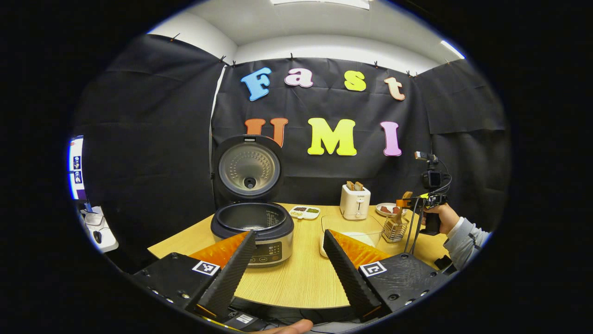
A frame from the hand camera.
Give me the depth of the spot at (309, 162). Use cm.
100.4 cm
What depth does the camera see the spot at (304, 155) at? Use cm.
100.4 cm
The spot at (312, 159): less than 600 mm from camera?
nope
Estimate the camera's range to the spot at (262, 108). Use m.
1.010 m
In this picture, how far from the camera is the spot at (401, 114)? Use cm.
84.2 cm
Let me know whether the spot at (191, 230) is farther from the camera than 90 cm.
nope
